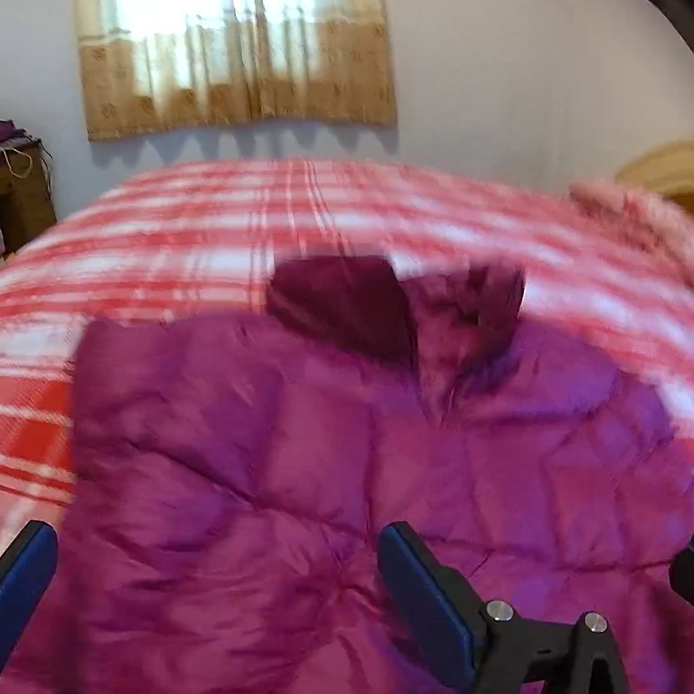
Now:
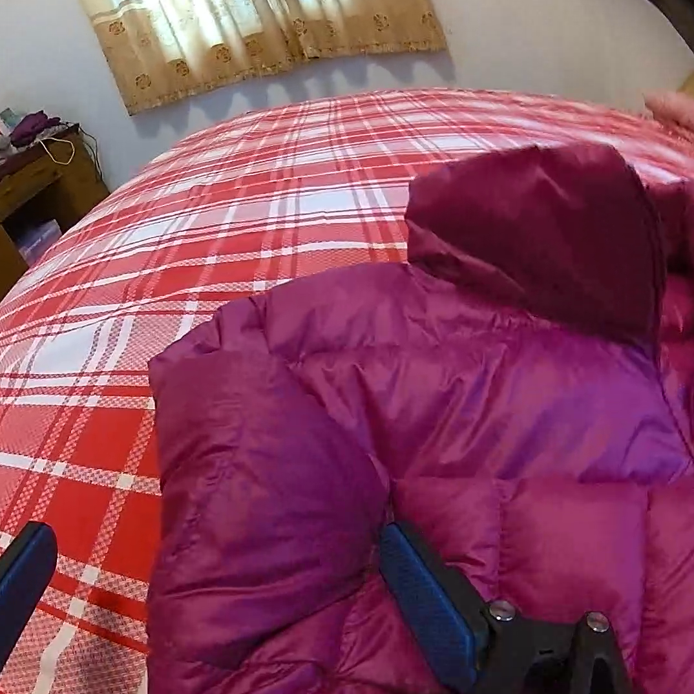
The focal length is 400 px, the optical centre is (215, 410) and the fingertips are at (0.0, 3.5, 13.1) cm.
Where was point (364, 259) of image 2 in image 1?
[243, 307]
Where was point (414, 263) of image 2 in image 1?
[270, 314]
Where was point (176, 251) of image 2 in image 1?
[114, 282]
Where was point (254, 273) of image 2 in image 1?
[167, 309]
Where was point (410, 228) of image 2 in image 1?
[269, 292]
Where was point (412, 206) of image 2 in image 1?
[269, 278]
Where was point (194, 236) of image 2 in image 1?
[129, 272]
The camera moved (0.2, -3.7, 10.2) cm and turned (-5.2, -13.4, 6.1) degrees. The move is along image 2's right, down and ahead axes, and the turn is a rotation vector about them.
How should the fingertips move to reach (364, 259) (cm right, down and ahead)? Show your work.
Match in image 1: (243, 307)
Lens distortion: too large to triangulate
Depth: about 19.7 cm
Right of the camera: about 8.2 cm
Down from the camera: about -8.3 cm
From the fingertips = (right, down, depth) - fingertips = (8.2, -8.3, 19.7) - (0.0, 3.5, 13.1) = (8.2, -11.8, 6.6) cm
Between the fingers? no
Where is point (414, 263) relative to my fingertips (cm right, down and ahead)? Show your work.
Match in image 1: (270, 314)
Lens distortion: too large to triangulate
Depth: about 14.4 cm
Right of the camera: about 8.3 cm
Down from the camera: about -6.1 cm
From the fingertips = (right, down, depth) - fingertips = (8.3, -6.1, 14.4) - (0.0, 3.5, 13.1) = (8.3, -9.6, 1.3) cm
Between the fingers? no
